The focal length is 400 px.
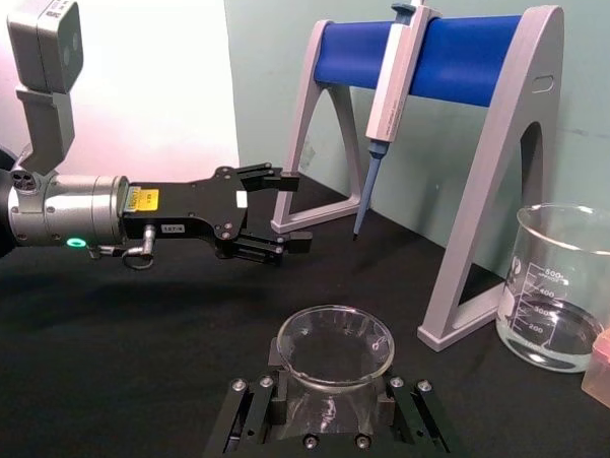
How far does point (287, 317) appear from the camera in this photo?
1.295 ft

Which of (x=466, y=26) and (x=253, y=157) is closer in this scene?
(x=466, y=26)

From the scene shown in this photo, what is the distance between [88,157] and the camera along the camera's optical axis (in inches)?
36.43

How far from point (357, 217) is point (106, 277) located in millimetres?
295

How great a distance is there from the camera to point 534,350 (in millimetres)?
327

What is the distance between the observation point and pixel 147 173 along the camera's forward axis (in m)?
0.998

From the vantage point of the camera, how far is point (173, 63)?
91.9 cm

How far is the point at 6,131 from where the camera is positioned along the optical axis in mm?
837

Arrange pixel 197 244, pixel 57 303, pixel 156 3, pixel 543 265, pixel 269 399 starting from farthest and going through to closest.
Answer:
pixel 156 3 > pixel 197 244 > pixel 57 303 > pixel 543 265 > pixel 269 399

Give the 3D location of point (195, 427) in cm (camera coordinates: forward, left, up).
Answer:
(28.4, 7.8, -14.1)

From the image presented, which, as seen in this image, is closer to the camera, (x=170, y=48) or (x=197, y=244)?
(x=197, y=244)

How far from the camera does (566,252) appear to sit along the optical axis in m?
0.283

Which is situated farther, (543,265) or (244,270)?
(244,270)

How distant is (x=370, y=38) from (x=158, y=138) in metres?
0.703

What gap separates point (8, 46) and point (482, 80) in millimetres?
891

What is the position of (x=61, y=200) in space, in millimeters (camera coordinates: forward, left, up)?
(293, 179, 21)

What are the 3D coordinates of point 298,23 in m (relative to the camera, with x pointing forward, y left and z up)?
(0.687, 0.010, 0.357)

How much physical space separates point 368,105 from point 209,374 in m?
0.437

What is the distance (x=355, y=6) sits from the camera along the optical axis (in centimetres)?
56.0

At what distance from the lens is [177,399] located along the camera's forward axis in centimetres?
30.6

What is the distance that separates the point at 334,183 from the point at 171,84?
496 millimetres

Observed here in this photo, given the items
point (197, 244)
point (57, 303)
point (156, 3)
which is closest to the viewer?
point (57, 303)

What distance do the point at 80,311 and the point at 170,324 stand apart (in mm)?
99
